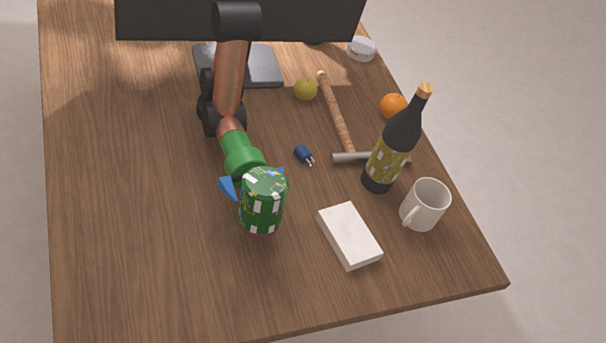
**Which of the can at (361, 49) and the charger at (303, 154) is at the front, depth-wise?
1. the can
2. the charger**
2

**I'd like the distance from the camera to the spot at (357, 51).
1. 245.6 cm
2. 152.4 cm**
2

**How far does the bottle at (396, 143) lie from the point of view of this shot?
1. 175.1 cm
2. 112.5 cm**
2

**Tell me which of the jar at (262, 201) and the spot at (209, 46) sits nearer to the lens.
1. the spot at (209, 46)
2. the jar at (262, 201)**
2

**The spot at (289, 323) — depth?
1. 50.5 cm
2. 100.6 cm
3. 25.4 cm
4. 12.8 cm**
2

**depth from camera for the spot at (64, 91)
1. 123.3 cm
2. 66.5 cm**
1

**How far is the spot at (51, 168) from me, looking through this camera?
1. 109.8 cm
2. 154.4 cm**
1

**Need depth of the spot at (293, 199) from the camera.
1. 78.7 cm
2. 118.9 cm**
2

